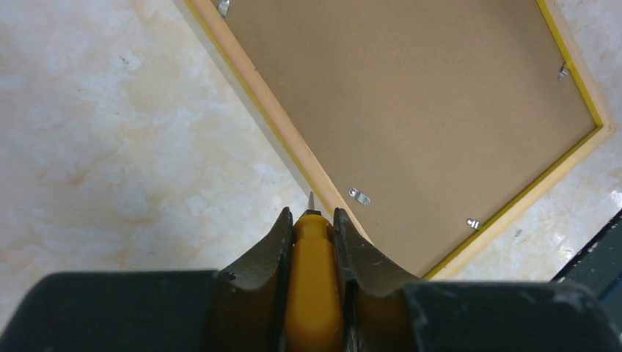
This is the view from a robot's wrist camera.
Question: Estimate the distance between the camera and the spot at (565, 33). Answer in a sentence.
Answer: The spot at (565, 33) has a depth from the camera of 36.6 centimeters.

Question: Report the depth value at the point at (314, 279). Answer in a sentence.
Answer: The distance between the lens and the point at (314, 279) is 9.4 centimeters.

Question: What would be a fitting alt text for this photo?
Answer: A black gripper with an orange piece between its fingers hovers over a wood-edged frame with a brown panel and small metal clips.

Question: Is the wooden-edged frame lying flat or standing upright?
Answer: Lying flat

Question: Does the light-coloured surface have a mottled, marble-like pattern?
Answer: Yes, it does

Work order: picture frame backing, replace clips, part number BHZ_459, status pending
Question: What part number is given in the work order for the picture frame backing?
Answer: BHZ_459

